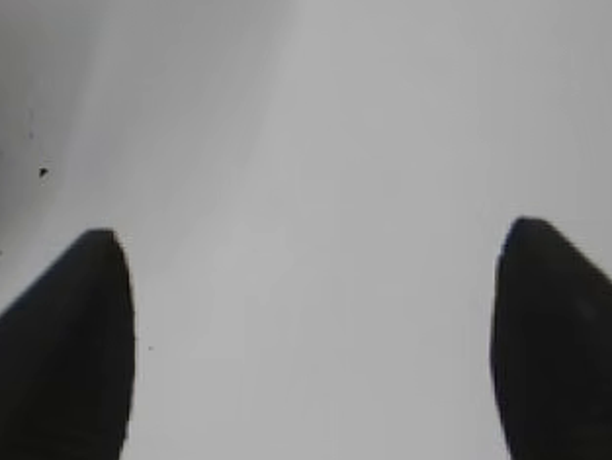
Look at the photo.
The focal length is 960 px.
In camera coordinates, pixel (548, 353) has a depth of 0.10 metres.
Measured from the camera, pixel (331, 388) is 0.35 metres away.
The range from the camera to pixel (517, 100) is 0.39 metres.
